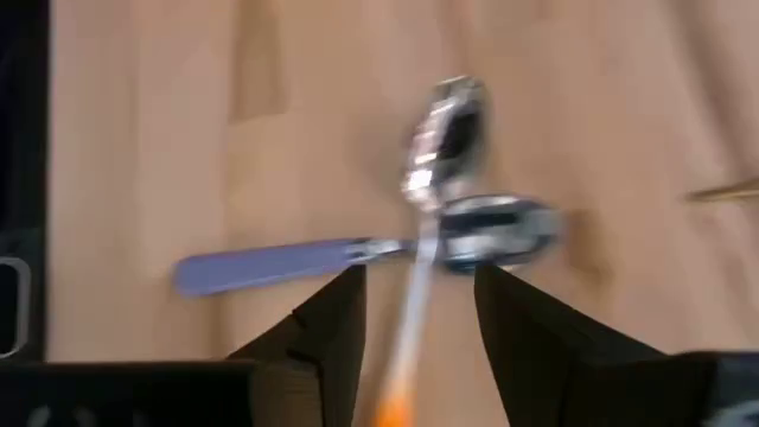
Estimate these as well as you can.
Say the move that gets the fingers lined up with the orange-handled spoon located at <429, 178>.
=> Right by 0.7 centimetres; up by 1.3 centimetres.
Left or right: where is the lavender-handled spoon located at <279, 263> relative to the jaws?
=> Left.
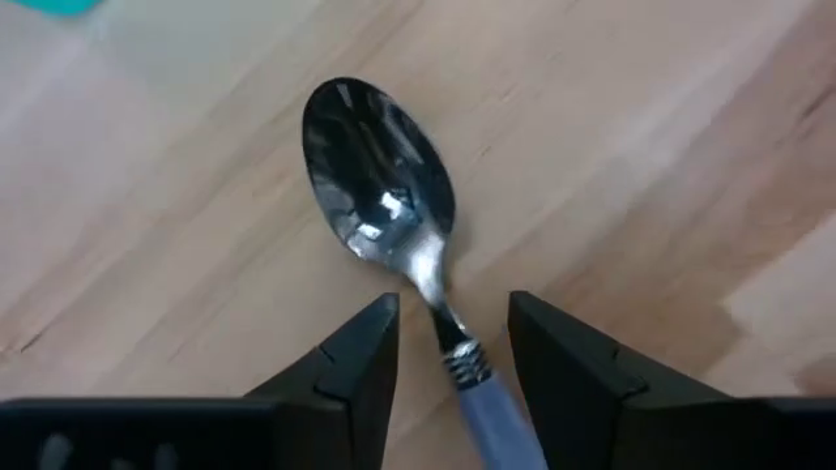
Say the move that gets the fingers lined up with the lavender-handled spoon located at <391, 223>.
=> Left by 1.8 centimetres; up by 2.1 centimetres.
